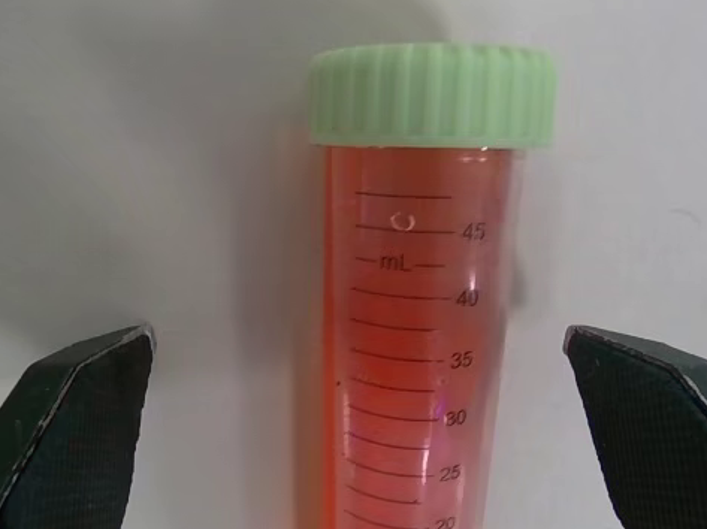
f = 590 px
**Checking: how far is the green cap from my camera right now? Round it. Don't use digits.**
three inches

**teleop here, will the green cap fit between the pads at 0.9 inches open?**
yep

